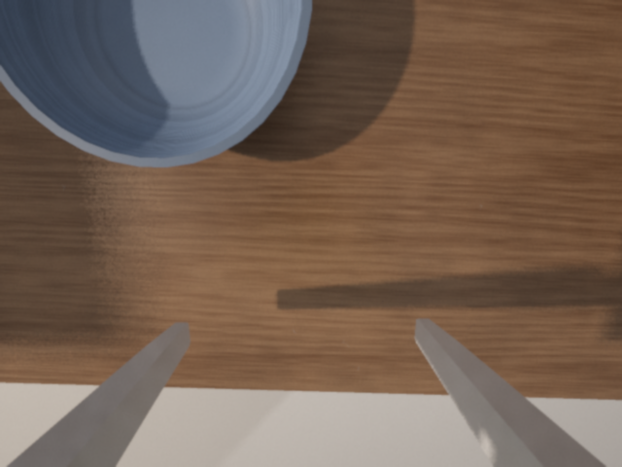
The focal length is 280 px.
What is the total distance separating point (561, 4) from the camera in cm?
10.9

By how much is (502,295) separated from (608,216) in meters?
0.058

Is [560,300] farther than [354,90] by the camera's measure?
Yes

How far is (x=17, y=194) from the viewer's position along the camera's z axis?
0.399ft

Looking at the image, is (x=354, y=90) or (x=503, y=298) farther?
(x=503, y=298)

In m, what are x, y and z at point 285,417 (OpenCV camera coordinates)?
(-0.106, 0.757, 1.148)

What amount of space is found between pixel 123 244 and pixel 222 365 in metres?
0.075

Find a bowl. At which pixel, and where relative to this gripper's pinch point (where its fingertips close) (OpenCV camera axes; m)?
(151, 71), offset (-0.059, -0.101, -0.003)

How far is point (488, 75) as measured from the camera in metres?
0.114

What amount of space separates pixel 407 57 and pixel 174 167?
0.107m

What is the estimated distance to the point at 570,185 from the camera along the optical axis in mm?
125

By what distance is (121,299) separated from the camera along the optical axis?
0.133 meters

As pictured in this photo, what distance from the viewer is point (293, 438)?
1171 mm

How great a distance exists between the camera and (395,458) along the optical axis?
120.3 centimetres

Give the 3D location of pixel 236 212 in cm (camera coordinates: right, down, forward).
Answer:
(-3.3, -0.9, 12.5)

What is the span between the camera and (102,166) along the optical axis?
0.392 ft

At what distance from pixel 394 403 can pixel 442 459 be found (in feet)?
1.220

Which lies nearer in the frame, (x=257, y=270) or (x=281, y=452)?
(x=257, y=270)
